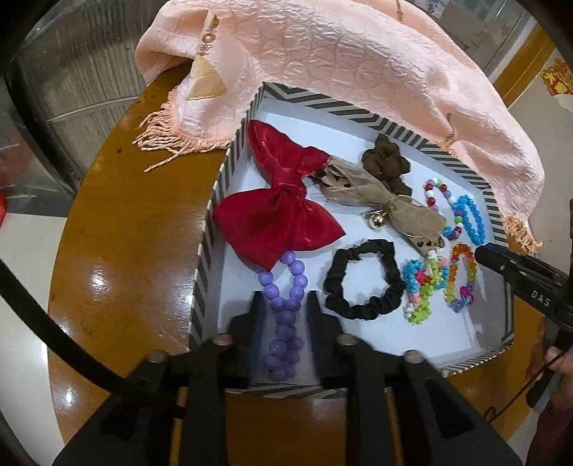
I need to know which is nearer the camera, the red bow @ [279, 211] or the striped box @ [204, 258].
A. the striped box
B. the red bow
A
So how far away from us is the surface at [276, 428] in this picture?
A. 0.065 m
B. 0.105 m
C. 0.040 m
B
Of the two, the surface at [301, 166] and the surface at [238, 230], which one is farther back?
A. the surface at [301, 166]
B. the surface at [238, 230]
A
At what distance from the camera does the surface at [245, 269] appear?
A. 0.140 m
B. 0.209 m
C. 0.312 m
A
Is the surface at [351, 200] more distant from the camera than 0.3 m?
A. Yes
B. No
B
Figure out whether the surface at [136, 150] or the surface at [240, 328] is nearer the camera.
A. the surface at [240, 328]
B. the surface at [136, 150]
A
